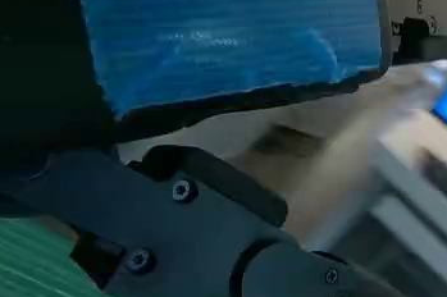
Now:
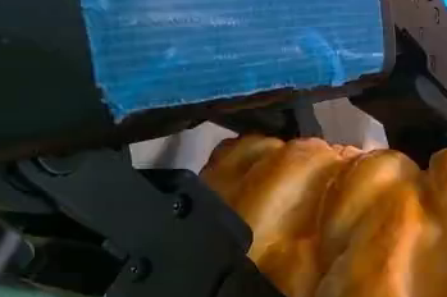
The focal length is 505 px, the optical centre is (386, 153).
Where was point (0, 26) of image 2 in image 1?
on the gripper
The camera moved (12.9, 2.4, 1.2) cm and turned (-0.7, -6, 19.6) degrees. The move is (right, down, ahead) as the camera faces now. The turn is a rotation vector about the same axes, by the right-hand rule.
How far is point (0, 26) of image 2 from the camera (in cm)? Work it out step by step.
Same point in image 1: it moves with the camera, so can't triangulate
Depth ≈ 5.0 cm
